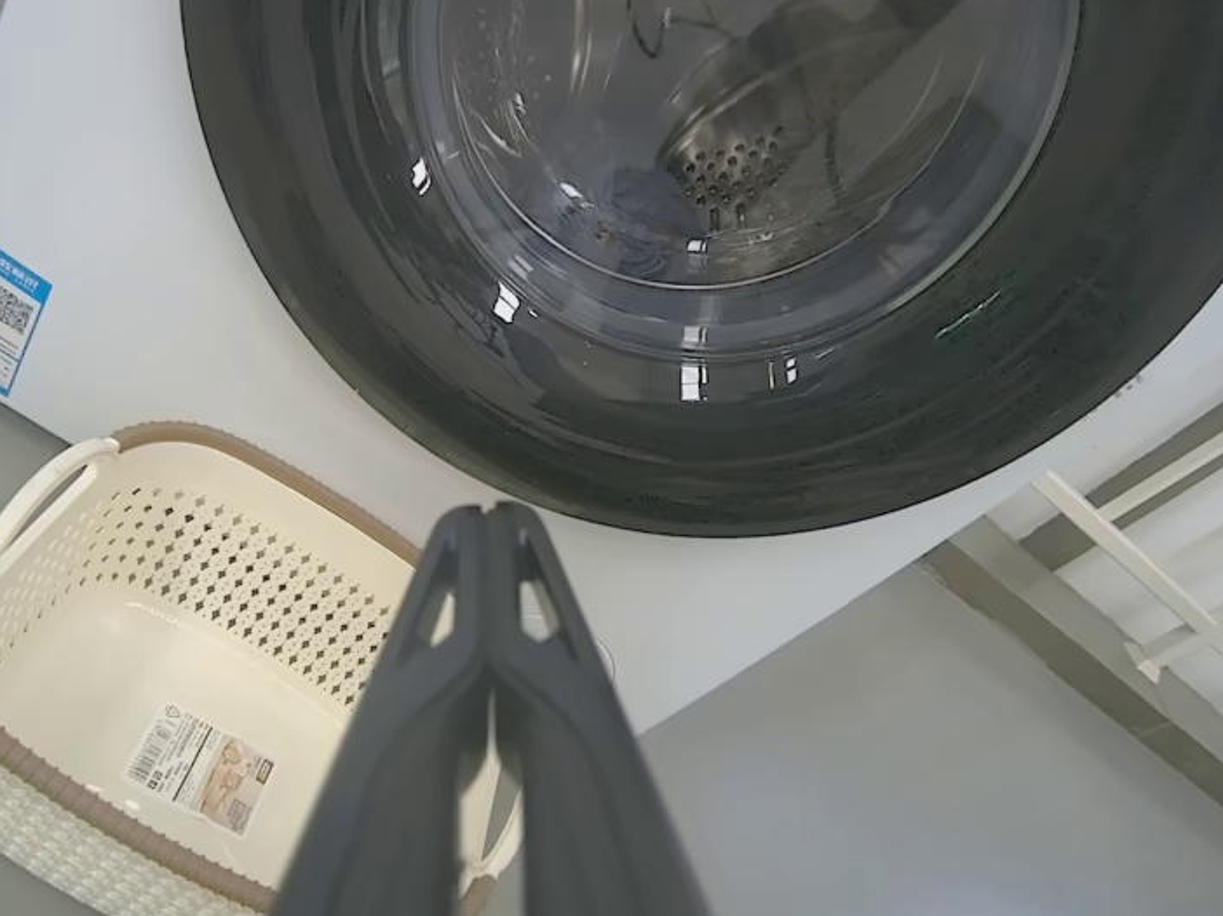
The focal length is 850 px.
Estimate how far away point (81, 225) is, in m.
0.45
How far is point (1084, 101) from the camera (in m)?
0.34
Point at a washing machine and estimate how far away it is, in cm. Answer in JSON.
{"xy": [695, 154], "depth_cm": 41.5}
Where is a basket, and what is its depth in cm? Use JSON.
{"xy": [176, 598], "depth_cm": 52.8}
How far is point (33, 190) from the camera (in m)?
0.44
